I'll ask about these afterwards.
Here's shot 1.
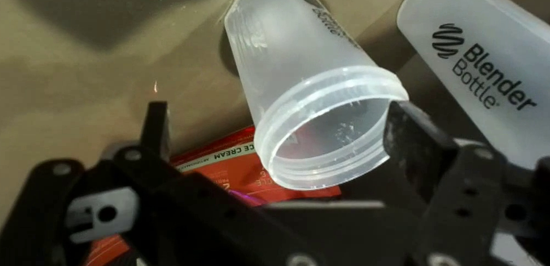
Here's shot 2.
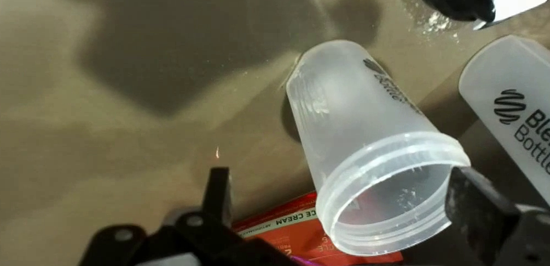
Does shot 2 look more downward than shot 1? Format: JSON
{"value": "no"}
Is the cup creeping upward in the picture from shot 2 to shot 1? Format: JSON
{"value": "yes"}
